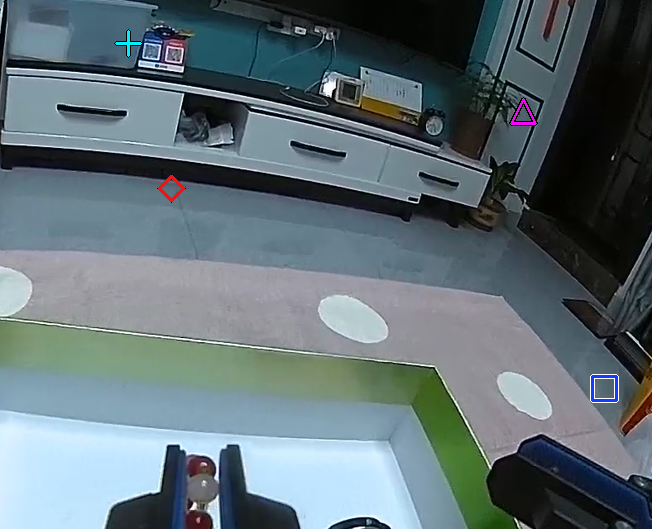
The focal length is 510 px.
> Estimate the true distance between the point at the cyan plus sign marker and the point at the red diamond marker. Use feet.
2 ft
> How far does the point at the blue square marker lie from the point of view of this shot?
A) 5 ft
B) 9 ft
A) 5 ft
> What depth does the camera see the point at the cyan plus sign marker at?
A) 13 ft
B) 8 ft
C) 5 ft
C) 5 ft
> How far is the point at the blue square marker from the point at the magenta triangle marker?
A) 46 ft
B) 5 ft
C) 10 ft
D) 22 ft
B) 5 ft
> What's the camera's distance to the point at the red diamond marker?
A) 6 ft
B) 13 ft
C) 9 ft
A) 6 ft
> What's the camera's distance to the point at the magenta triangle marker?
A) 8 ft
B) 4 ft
A) 8 ft
